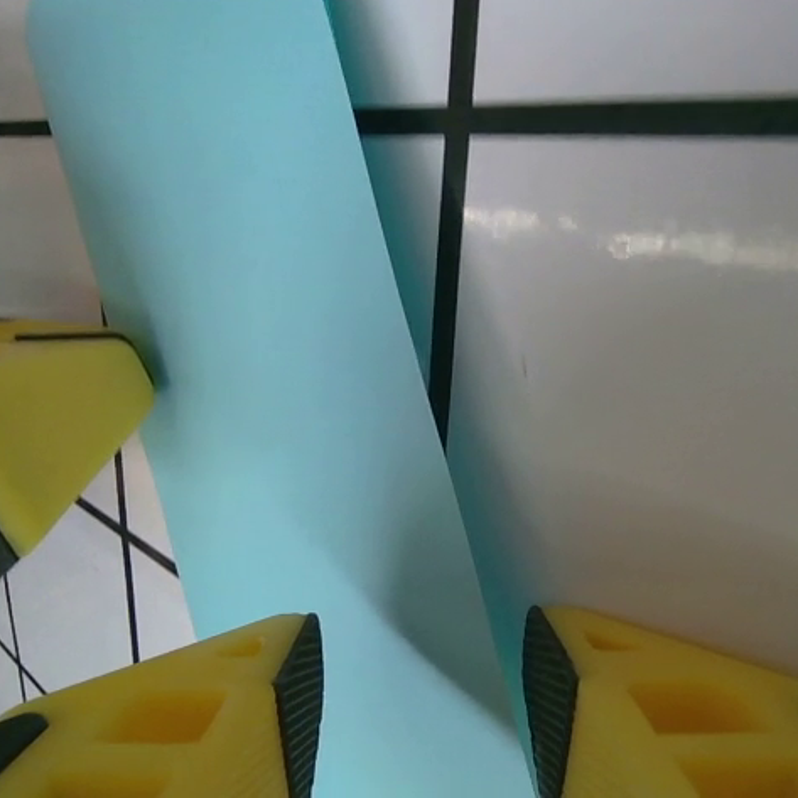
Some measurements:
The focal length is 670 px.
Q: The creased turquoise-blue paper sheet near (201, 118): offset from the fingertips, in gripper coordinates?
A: left: 39mm, then up: 65mm, then forward: 58mm
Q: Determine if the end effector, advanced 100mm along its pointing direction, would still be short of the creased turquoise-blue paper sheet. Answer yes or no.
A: no
